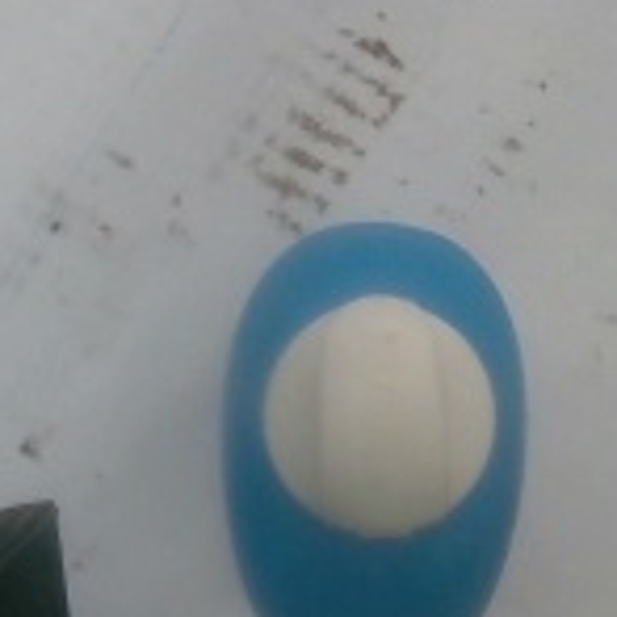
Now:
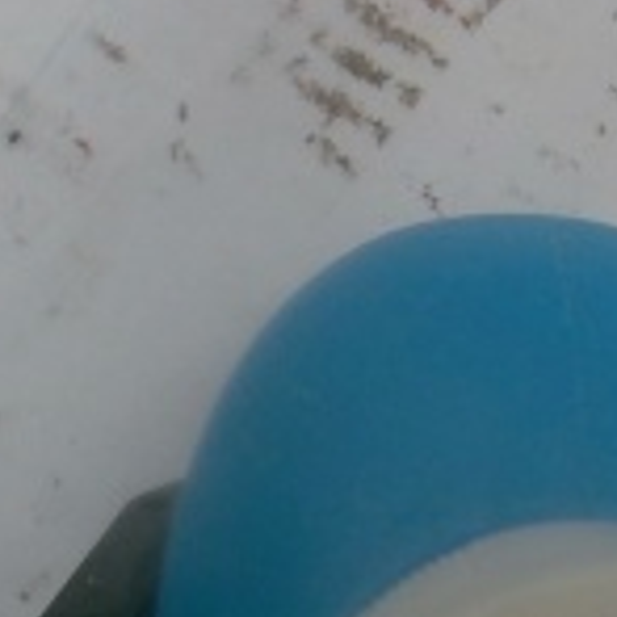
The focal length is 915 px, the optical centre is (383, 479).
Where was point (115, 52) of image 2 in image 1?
[125, 162]
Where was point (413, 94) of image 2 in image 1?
[342, 176]
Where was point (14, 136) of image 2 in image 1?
[55, 226]
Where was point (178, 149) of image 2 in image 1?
[174, 226]
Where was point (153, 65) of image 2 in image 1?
[153, 169]
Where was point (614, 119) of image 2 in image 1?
[488, 183]
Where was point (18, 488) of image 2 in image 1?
[70, 483]
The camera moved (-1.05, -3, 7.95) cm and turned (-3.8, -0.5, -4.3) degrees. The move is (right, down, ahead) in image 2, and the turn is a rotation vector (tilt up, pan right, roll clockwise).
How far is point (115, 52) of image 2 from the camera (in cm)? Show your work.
Match in image 1: (125, 162)
Lens distortion: small
Without the rotation = (125, 162) rotated by (3.8, 0.5, 4.3) degrees = (154, 74)
Shift in x = 154 - 115 = 39 px
Pixels from centre = 154 - 383 = -229 px
Depth = (focal length * move right - pixels from centre * move ahead) / shift = (915 * (-1.05) - (-229) * 7.95) / 39 = (-960.75 - (-1820.55)) / 39 = 859.8 / 39 = 22.0 cm
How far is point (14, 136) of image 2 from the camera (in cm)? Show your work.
Match in image 1: (55, 226)
Lens distortion: small
Without the rotation = (55, 226) rotated by (3.8, 0.5, 4.3) degrees = (79, 136)
Shift in x = 79 - 14 = 65 px
Pixels from centre = 79 - 383 = -304 px
Depth = (focal length * move right - pixels from centre * move ahead) / shift = (915 * (-1.05) - (-304) * 7.95) / 65 = (-960.75 - (-2416.8)) / 65 = 1456.05 / 65 = 22.4 cm
